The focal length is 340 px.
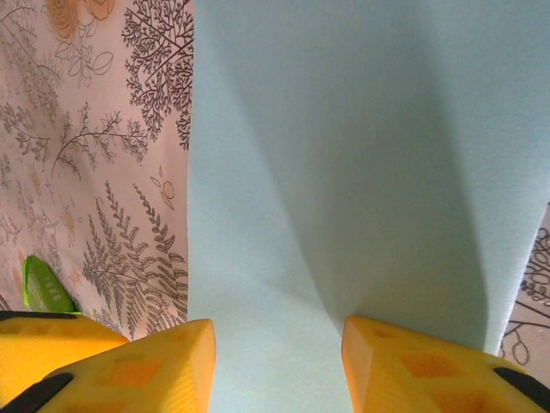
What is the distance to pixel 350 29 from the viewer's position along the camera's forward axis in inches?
3.01

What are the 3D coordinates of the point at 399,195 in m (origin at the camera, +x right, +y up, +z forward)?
(0.028, 0.002, 0.078)

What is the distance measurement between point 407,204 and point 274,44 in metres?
0.054

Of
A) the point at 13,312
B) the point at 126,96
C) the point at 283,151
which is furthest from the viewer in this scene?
the point at 13,312

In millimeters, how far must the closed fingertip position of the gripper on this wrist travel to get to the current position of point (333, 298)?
18

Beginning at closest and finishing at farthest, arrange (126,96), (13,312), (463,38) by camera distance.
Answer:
(463,38), (126,96), (13,312)

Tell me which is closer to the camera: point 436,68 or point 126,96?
point 436,68

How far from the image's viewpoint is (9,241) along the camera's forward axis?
0.352 meters

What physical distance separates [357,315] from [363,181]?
0.037 m

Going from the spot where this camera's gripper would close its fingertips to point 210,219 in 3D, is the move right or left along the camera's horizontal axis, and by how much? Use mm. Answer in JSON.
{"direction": "left", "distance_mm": 25}

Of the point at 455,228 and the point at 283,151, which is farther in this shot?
the point at 283,151

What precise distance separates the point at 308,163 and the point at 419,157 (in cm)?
2.9

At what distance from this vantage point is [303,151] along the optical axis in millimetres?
91

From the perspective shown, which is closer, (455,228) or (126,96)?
(455,228)

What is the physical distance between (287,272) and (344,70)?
0.193 feet

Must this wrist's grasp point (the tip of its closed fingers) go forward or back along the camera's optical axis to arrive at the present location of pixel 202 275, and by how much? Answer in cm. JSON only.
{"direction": "forward", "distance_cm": 3.5}

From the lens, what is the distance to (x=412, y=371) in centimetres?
6.8

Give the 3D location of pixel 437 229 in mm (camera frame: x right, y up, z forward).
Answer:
(35, -5, 74)

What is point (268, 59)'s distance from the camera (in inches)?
3.62

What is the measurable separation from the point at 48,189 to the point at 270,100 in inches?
8.35

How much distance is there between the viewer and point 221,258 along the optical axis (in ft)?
0.393

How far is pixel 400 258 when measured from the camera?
3.17 inches

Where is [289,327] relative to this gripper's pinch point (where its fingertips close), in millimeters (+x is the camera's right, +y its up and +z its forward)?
(3, -3, 14)

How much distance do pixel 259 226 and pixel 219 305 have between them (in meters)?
0.039

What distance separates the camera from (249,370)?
0.122 m

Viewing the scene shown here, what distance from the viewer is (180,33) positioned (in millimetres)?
112

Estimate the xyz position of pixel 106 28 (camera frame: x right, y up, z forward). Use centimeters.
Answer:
(-7.3, 7.6, 14.2)
